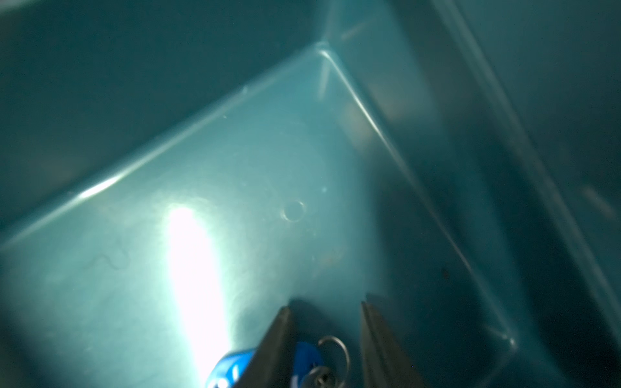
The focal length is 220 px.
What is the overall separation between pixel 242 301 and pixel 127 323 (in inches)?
1.84

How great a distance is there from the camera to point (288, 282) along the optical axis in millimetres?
97

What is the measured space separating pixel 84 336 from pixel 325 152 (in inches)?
4.83

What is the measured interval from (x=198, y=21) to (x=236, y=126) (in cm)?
4.1

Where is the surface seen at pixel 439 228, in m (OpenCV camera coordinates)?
(0.059, 0.015, 0.102)

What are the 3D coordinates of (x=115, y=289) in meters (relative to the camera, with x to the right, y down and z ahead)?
(-0.083, 0.037, 0.090)

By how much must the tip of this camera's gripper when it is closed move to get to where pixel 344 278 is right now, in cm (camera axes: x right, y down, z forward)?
(1.3, -1.6, 0.0)

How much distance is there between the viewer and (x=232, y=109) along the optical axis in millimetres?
106

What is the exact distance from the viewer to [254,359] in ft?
0.226

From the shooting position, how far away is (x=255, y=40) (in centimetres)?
8.9

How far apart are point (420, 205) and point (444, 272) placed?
0.031 m

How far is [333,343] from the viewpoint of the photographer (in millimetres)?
89

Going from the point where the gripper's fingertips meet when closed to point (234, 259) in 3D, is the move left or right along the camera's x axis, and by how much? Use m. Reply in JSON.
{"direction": "left", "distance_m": 0.036}

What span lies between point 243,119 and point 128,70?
4.4 cm

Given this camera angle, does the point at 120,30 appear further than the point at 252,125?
No

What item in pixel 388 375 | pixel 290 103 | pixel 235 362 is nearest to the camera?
pixel 388 375

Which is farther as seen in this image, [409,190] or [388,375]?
[409,190]

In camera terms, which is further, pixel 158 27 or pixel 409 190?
pixel 409 190

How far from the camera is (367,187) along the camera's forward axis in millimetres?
106

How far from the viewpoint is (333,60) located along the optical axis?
0.370ft

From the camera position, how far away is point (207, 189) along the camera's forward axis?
0.316 feet

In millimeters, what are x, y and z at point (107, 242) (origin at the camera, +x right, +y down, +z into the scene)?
(-88, 19, 92)

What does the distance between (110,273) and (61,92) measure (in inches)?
2.58

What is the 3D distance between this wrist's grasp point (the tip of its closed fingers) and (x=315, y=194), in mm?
51

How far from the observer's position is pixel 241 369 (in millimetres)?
85

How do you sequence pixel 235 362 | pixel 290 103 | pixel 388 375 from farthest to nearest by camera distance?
pixel 290 103 > pixel 235 362 > pixel 388 375
